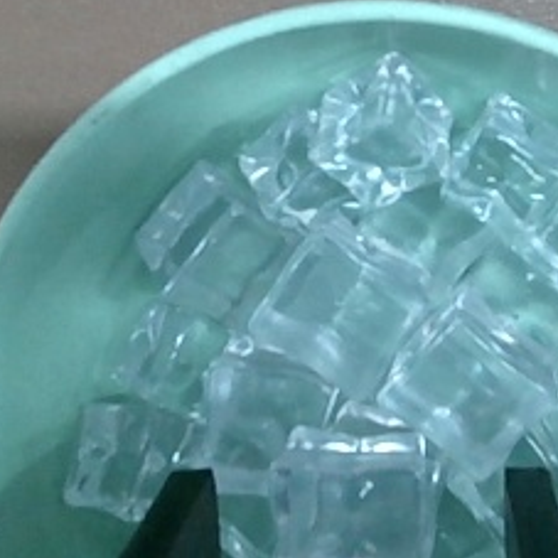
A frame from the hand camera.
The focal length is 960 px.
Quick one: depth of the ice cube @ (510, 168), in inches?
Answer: 6.5 inches.
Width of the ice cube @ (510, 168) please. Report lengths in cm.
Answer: Looks like 1.9 centimetres.
